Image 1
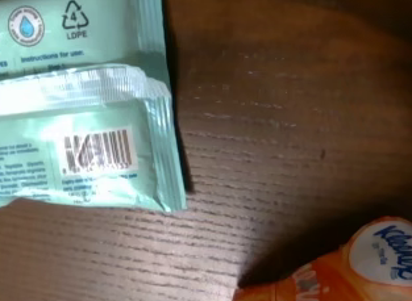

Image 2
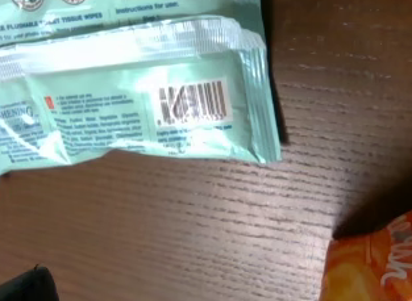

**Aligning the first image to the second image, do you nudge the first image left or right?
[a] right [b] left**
a

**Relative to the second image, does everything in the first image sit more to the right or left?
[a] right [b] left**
b

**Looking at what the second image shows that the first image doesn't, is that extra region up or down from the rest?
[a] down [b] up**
a

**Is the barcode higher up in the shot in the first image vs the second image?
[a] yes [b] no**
b

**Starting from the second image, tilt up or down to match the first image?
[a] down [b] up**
b

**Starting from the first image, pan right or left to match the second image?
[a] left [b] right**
a

